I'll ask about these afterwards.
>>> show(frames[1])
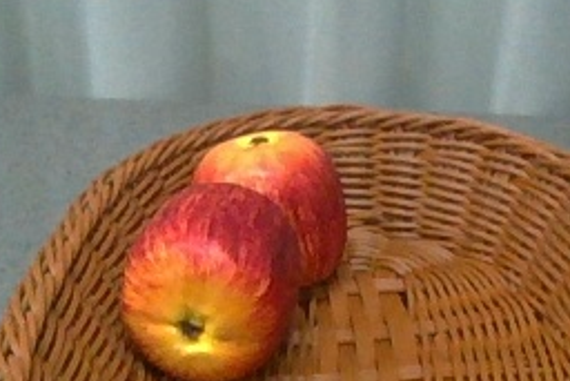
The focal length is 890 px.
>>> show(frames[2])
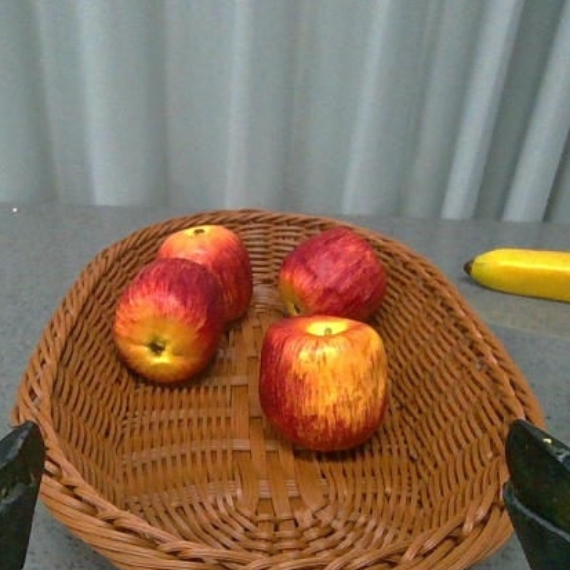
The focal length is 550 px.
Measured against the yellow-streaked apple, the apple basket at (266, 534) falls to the right in the image.
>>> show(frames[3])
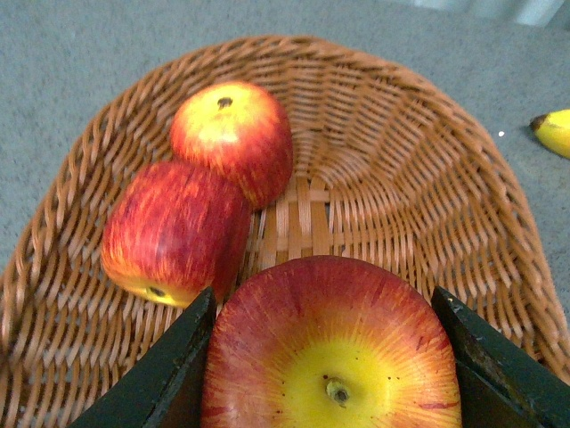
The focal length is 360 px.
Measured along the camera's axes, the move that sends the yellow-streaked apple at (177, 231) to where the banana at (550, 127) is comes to 25.7 cm to the right, 7.9 cm up and 13.4 cm forward.
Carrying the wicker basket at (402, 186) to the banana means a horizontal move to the right in the frame.
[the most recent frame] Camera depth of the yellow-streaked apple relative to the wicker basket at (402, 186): closer.
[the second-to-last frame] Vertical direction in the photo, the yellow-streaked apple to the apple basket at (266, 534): down.
